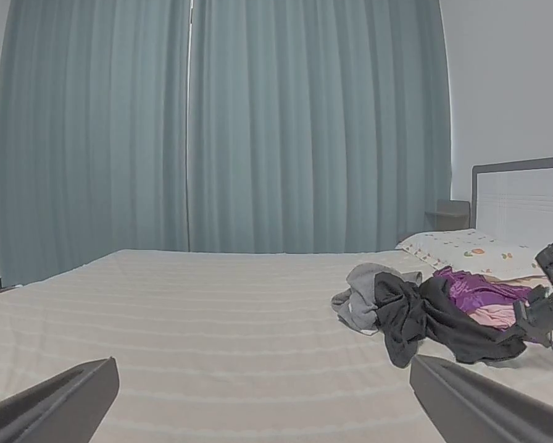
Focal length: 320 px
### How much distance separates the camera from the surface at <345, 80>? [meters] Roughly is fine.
Estimated at 1.85 meters.

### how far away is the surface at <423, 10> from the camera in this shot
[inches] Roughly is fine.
Its depth is about 71 inches.

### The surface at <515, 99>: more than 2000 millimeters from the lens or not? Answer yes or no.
No.

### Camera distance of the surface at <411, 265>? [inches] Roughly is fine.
51 inches.

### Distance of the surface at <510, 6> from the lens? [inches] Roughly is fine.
Estimated at 44 inches.

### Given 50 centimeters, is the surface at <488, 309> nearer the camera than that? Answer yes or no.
No.

